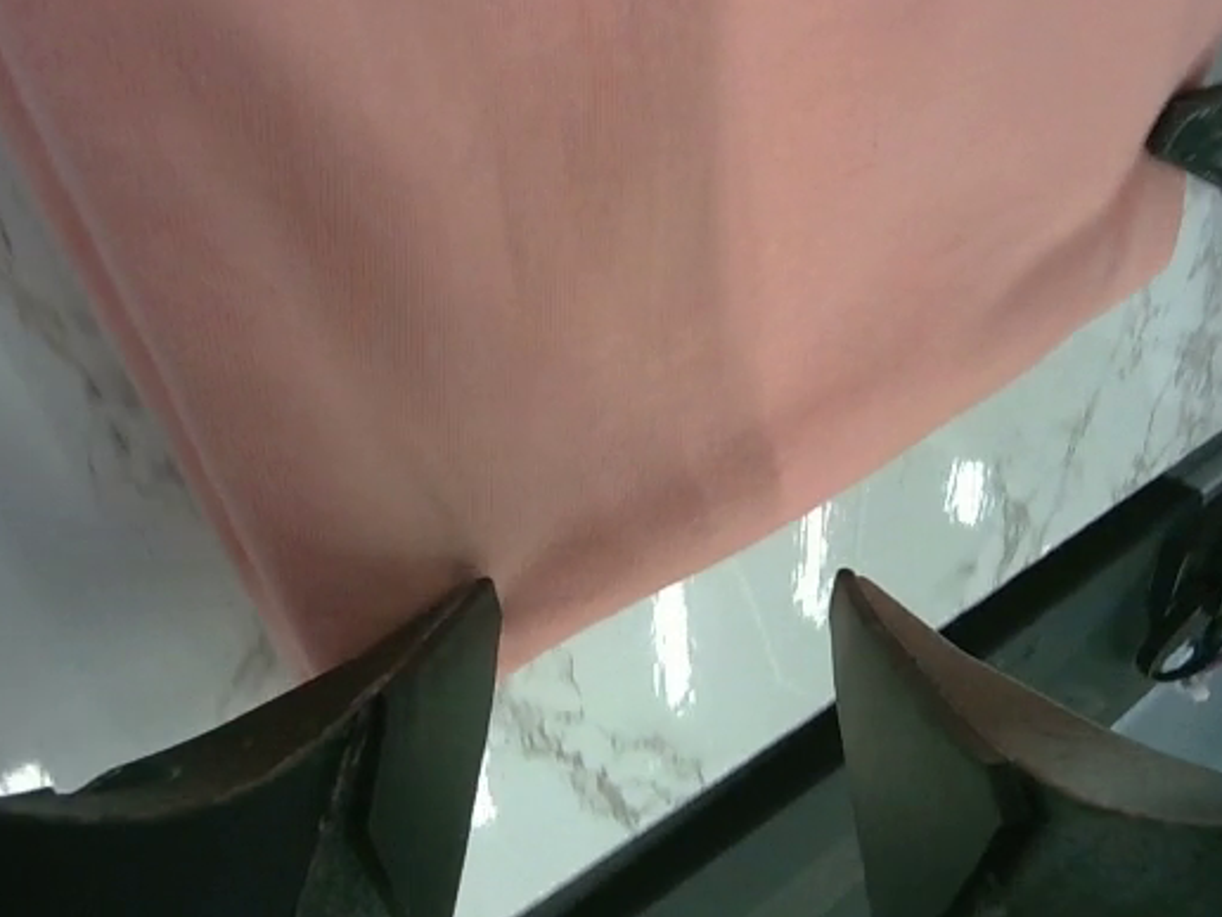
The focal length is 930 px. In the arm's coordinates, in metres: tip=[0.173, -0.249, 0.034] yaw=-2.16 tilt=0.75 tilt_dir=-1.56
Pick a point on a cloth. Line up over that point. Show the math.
Cloth: pixel (526, 252)
Going straight down, the gripper lands at: (587, 549)
Gap right in the image ≈ -0.010 m
Gap up in the image ≈ 0.055 m
Image right, in the arm's axes = (cos(yaw), sin(yaw)) = (cos(-2.16), sin(-2.16)) = (-0.556, -0.831)
Image up, in the arm's axes = (-sin(yaw), cos(yaw)) = (0.831, -0.556)
Move = gap right * image right + gap up * image up = -0.010 * (-0.556, -0.831) + 0.055 * (0.831, -0.556) = (0.051, -0.022) m
New position = tip + move = (0.173, -0.249) + (0.051, -0.022) = (0.224, -0.271) m
Distance to move = sqrt(0.051^2 + (-0.022)^2) = 0.056 m
Lined up before moving (within 0.02 m)? 0.056 >= 0.02, so no
